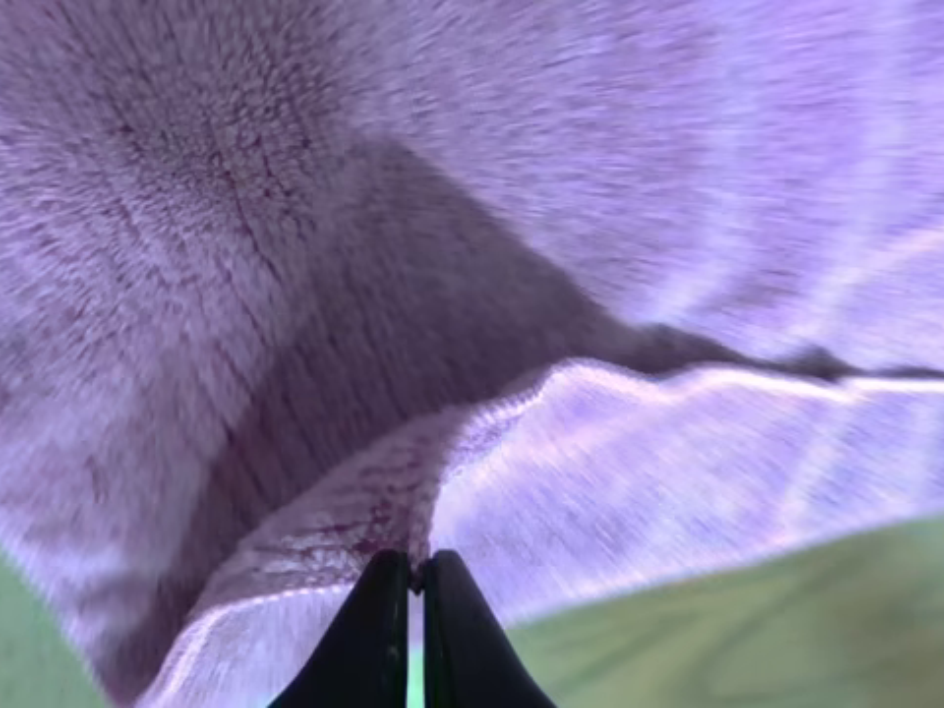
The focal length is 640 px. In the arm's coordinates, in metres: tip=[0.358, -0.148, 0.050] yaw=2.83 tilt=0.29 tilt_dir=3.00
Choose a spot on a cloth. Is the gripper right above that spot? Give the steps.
Cloth: pixel (292, 284)
Spot straight below the gripper: (334, 402)
Offset right in the picture: about -0.008 m
Offset up in the picture: about 0.029 m
Picture right, in the arm's axes = (cos(yaw), sin(yaw)) = (cos(2.83), sin(2.83)) = (-0.952, 0.307)
Picture up, in the arm's axes = (-sin(yaw), cos(yaw)) = (-0.307, -0.952)
Move = offset right * picture right + offset up * picture up = -0.008 * (-0.952, 0.307) + 0.029 * (-0.307, -0.952) = (-0.001, -0.030) m
Target = tip + move = (0.358, -0.148) + (-0.001, -0.030) = (0.357, -0.178) m
Distance to move = sqrt((-0.001)^2 + (-0.030)^2) = 0.030 m
Lined up (within 0.02 m)? 0.030 >= 0.02, so no
